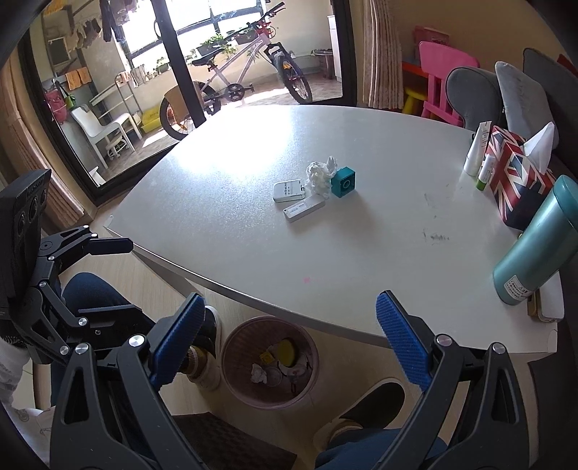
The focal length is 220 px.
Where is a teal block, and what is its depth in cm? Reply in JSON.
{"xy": [344, 180], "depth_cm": 29.2}
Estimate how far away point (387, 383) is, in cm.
46.1
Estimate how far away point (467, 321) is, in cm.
16.9
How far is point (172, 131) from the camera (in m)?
1.443
